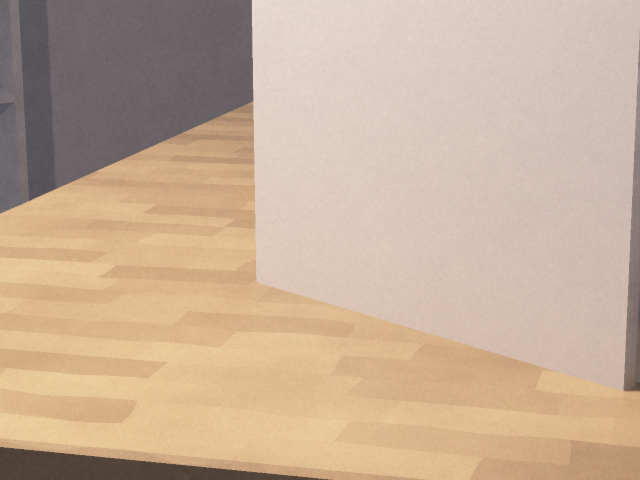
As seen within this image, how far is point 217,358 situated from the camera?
20.35 inches

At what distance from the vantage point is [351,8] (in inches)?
21.60

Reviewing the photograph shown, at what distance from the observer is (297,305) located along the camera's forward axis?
0.583m

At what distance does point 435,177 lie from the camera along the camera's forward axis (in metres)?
0.530

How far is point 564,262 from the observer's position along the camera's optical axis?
49.0 centimetres

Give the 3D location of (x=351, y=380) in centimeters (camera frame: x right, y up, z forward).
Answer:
(1.1, -4.8, 49.2)

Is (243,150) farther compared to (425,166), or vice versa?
(243,150)

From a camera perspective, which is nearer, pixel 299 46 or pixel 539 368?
pixel 539 368

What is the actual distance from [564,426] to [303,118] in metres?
0.188

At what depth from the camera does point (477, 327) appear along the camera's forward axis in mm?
526

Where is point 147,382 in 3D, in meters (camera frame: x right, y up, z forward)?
(-0.059, -0.048, 0.492)

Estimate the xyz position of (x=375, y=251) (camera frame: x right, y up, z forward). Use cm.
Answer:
(2.1, -0.4, 56.0)

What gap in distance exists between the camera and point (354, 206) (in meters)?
0.565

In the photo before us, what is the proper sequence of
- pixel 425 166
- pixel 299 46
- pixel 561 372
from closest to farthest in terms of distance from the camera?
pixel 561 372 < pixel 425 166 < pixel 299 46

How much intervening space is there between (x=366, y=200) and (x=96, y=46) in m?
2.390

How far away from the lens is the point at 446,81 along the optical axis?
51.8cm

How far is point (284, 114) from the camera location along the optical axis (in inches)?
23.14

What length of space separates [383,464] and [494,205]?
0.416ft

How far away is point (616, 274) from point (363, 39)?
5.46 inches

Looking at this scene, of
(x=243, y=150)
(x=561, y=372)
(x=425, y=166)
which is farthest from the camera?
(x=243, y=150)

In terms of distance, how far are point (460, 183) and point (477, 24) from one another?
58mm

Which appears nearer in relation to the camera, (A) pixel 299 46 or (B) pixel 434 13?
(B) pixel 434 13

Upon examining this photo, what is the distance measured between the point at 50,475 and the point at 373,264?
0.566ft
